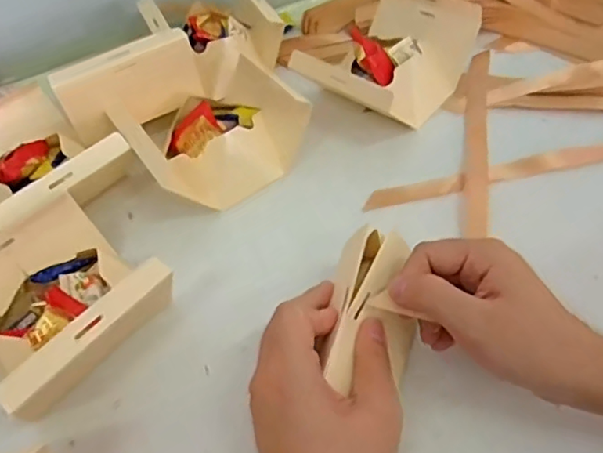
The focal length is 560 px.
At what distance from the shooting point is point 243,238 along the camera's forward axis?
49.5cm

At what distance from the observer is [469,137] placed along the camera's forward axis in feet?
1.78

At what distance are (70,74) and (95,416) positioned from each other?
29.3cm

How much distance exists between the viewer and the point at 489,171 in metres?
0.53

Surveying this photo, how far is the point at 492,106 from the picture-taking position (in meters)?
0.56

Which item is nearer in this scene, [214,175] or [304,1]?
[214,175]

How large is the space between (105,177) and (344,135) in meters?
0.23

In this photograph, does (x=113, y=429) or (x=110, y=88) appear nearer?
(x=113, y=429)

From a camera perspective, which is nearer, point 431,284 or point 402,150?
point 431,284

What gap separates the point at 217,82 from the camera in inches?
23.86

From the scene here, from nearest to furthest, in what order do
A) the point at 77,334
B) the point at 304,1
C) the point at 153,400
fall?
the point at 77,334 < the point at 153,400 < the point at 304,1

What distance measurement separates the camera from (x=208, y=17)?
662 mm

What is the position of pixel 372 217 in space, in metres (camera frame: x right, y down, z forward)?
(0.064, -0.008, 0.495)

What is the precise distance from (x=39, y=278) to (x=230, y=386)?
6.68 inches

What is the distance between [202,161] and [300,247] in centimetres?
11.9

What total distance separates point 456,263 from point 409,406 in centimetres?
10.5

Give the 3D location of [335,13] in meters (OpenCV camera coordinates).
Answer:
(0.042, -0.257, 0.665)

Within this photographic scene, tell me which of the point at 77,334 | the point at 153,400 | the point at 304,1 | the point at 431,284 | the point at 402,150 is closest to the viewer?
the point at 431,284

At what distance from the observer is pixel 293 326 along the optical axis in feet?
1.10

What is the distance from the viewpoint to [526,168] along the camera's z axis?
51.8cm

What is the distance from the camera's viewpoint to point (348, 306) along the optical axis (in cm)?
37.3

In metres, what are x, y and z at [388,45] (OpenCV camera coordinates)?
(0.096, -0.199, 0.603)

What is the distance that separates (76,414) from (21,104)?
322mm
